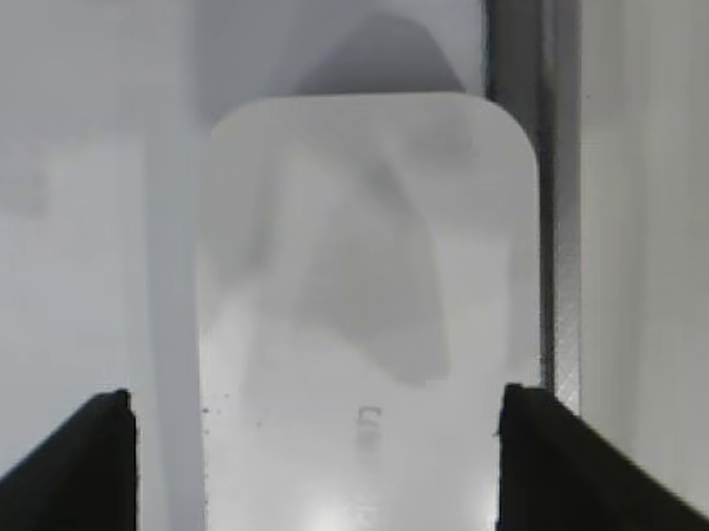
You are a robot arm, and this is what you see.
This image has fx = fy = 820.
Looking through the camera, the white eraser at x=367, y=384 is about 146 mm away.
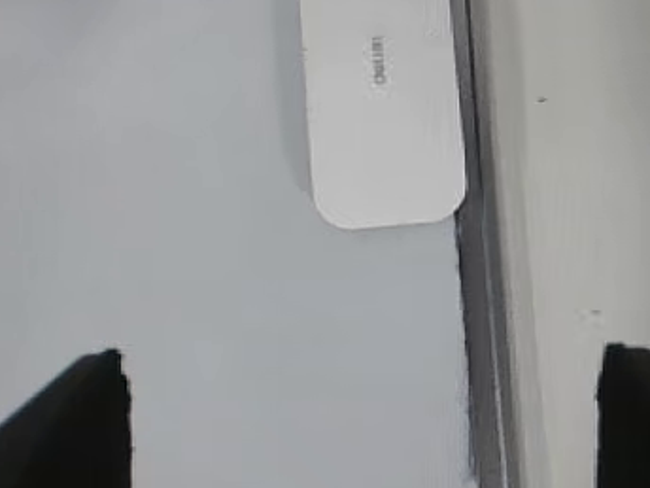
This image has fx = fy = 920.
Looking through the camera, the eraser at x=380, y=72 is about 368 mm away.
